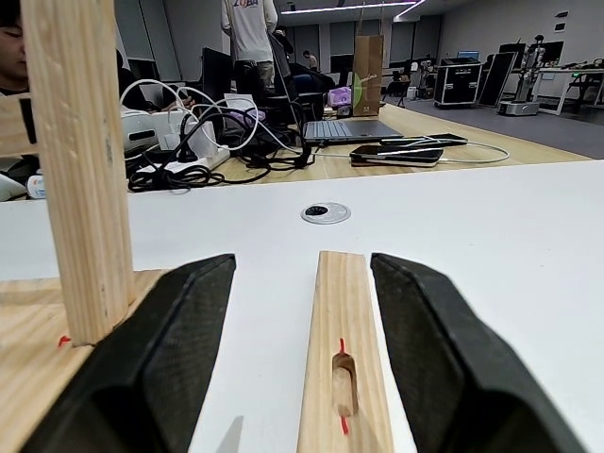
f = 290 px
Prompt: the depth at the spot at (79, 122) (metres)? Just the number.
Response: 0.117

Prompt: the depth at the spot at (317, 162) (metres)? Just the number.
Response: 0.573

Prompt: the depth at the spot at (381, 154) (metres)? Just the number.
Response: 0.531

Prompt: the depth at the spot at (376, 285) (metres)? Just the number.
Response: 0.101

